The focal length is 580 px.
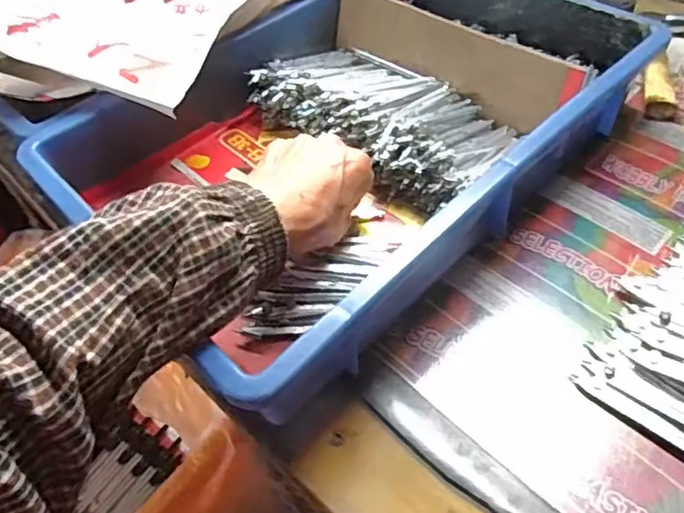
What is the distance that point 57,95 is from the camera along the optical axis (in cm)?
46.0

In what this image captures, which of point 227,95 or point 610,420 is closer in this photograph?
point 610,420

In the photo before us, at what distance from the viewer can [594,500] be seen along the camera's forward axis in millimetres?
318

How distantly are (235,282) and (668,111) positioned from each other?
408 millimetres

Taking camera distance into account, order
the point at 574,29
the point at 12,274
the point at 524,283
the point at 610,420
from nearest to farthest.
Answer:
the point at 12,274, the point at 610,420, the point at 524,283, the point at 574,29

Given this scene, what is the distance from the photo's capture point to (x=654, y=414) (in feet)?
1.102

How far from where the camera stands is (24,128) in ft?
1.433

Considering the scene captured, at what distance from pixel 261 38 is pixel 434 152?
201mm

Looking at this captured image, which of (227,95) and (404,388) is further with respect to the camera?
(227,95)

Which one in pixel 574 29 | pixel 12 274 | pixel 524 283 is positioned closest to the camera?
pixel 12 274

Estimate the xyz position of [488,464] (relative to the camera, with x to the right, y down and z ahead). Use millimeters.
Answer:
(81, 113, 333)

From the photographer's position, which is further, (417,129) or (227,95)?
(227,95)

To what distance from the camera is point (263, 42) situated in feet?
1.679

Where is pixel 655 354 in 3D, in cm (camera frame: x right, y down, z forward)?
(18.4, 5.6, 34.8)

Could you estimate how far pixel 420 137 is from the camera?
1.424 ft

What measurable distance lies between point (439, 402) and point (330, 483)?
78mm

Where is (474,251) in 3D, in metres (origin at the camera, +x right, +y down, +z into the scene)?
(0.096, -0.005, 0.423)

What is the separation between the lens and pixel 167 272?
282 mm

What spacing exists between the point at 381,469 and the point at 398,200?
0.656ft

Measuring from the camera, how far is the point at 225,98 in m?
0.521

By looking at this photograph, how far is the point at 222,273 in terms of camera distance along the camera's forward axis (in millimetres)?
290

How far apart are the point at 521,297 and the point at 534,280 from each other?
0.057 ft

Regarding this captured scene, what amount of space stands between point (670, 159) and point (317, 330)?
34.3cm
